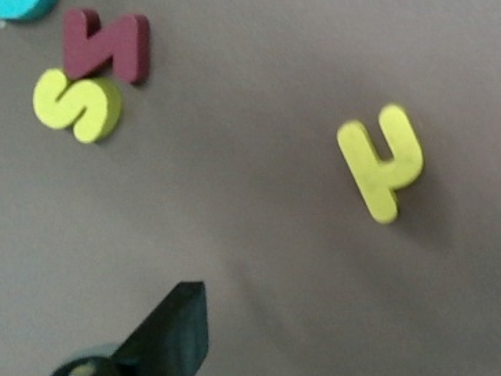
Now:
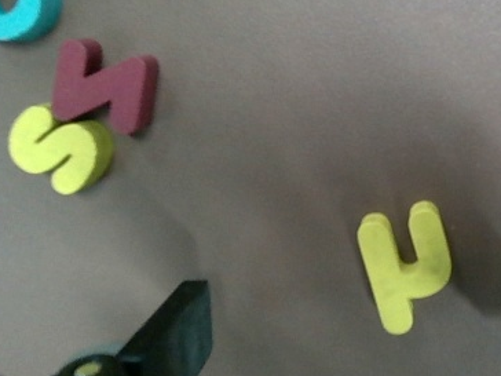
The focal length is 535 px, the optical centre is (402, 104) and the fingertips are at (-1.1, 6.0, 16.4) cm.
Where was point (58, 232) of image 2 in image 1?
[85, 180]
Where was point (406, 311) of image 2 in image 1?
[390, 201]
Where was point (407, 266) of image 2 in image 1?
[384, 162]
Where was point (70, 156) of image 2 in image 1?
[86, 108]
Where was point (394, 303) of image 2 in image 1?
[378, 194]
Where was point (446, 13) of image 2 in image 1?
out of view
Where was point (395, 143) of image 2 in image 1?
[360, 58]
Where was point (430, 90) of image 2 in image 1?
[383, 7]
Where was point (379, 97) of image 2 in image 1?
[339, 20]
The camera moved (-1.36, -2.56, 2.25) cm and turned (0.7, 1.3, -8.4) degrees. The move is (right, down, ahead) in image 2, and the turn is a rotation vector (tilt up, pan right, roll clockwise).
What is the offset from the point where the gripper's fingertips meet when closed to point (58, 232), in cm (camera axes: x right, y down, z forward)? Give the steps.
In image 1: (85, 180)
Lens distortion: small
Corrected for the turn = (85, 180) rotated by (-0.7, -1.3, 8.4) degrees = (60, 139)
Shift in y = 139 - 232 = -93 px
Pixels from centre = 139 - 104 = 35 px
Depth = (focal length * move down - pixels from centre * move ahead) / shift = (535 * (-2.56) - 35 * 2.25) / (-93) = (-1369.6 - 78.75) / (-93) = -1448.35 / (-93) = 15.6 cm
Right of the camera ≈ -10.2 cm
Down from the camera ≈ 3.8 cm
From the fingertips = (right, down, depth) - fingertips = (-10.2, 3.8, 15.6) - (-1.1, 6.0, 16.4) = (-9.1, -2.2, -0.8) cm
Between the fingers? no
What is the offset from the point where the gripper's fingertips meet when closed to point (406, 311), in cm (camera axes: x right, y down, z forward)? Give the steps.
In image 1: (390, 201)
Lens distortion: small
Corrected for the turn = (390, 201) rotated by (-0.7, -1.3, 8.4) degrees = (363, 204)
Shift in y = 204 - 311 = -107 px
Pixels from centre = 204 - 104 = 100 px
Depth = (focal length * move down - pixels from centre * move ahead) / shift = (535 * (-2.56) - 100 * 2.25) / (-107) = (-1369.6 - 225) / (-107) = -1594.6 / (-107) = 14.9 cm
Right of the camera = (x - centre x) * depth / focal length = (406 - 402) * 14.9 / 535 = 0.1 cm
Down from the camera = (y - centre y) * depth / focal length = (311 - 104) * 14.9 / 535 = 5.8 cm
From the fingertips = (right, down, depth) - fingertips = (0.1, 5.8, 14.9) - (-1.1, 6.0, 16.4) = (1.2, -0.2, -1.5) cm
Between the fingers? yes
